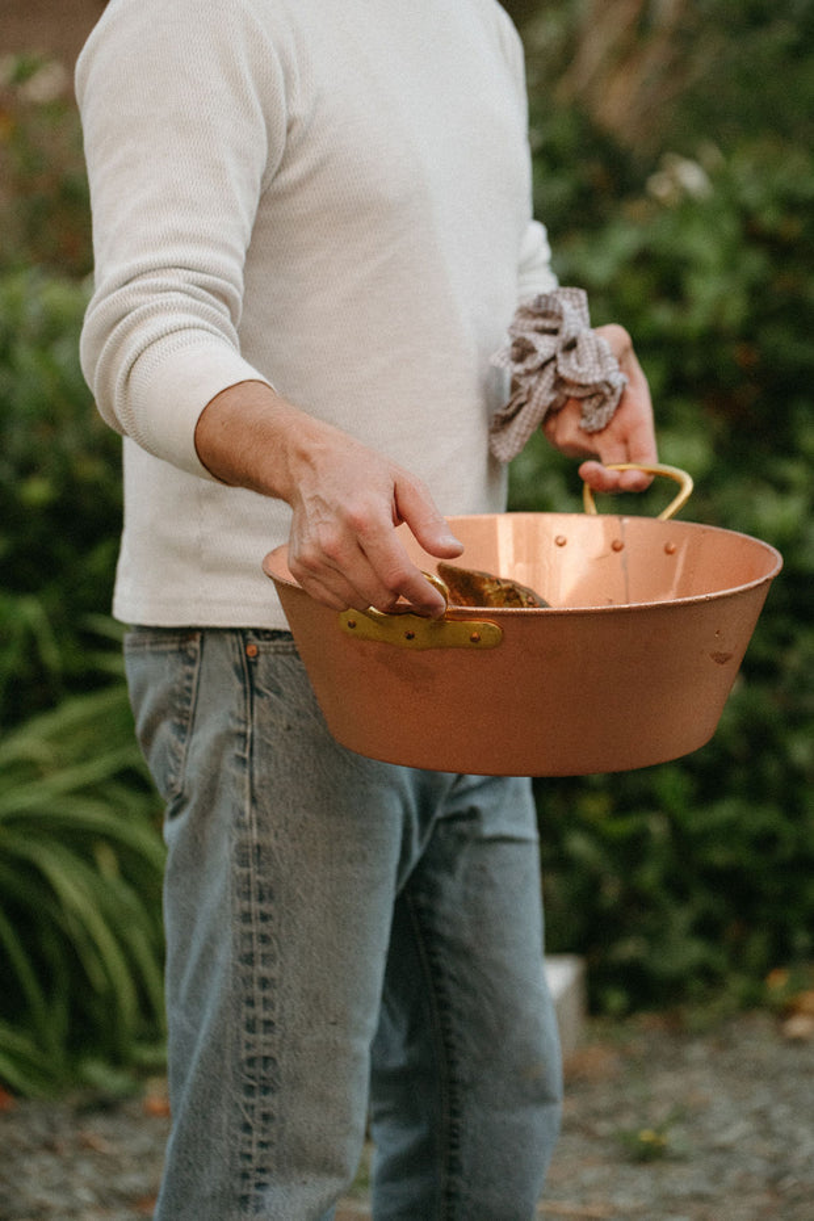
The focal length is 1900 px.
<question>For the log: distance between the checkered cloth at pixel (554,369) and the copper tub at pixel (548,661)?
(1) 0.41 m
(2) 0.20 m</question>
<answer>(1)</answer>
<question>Looking at this photo, is the copper tub or the checkered cloth at pixel (554,369) farther from where the picture was taken?
(1) the checkered cloth
(2) the copper tub</question>
<answer>(1)</answer>
